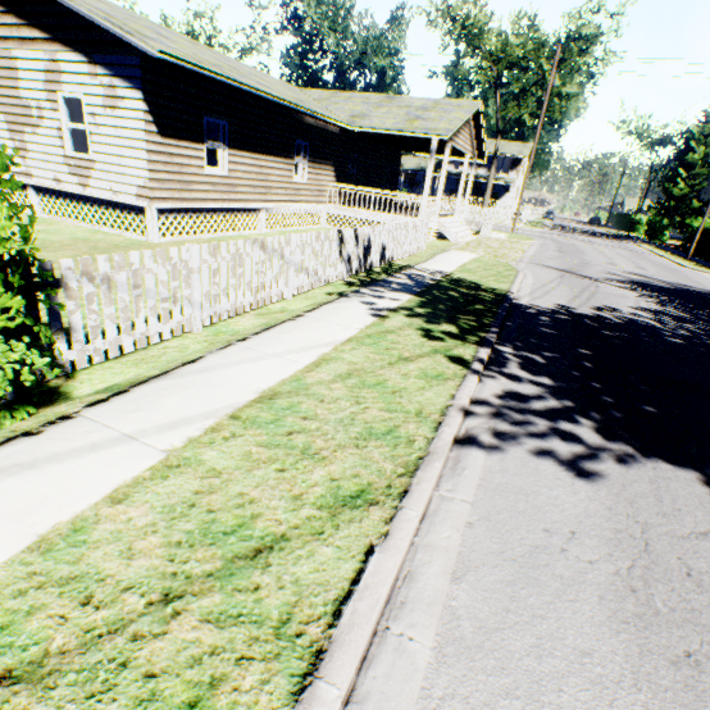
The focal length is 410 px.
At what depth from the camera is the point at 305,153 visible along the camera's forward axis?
17644mm

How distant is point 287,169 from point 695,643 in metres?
17.6

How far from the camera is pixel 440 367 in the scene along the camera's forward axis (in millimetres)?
5869

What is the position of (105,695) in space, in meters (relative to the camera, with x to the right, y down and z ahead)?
(-1.15, 1.57, 1.97)

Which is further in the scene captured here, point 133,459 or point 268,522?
point 133,459

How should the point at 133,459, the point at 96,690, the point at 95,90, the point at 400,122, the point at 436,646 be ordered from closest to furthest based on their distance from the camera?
the point at 96,690, the point at 436,646, the point at 133,459, the point at 95,90, the point at 400,122

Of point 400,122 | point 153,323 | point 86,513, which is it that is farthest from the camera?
point 400,122

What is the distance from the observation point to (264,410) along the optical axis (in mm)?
4328

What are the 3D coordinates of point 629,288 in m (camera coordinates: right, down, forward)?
(10.11, -2.43, 14.56)

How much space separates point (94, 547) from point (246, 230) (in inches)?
565

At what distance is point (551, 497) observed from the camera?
3686 mm

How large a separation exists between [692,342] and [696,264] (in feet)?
77.3

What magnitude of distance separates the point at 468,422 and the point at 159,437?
324 cm

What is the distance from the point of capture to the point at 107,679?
202 cm

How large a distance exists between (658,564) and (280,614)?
288cm

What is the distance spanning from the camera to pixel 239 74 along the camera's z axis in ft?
43.6

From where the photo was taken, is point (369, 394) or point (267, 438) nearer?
point (267, 438)

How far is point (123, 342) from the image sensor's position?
5.22 meters

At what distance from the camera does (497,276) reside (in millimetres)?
13221

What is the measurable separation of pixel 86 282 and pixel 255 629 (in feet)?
13.2

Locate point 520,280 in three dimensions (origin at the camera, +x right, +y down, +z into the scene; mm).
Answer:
(5650, -2547, 13629)

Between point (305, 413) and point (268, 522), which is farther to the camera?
point (305, 413)

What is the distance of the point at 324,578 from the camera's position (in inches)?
103
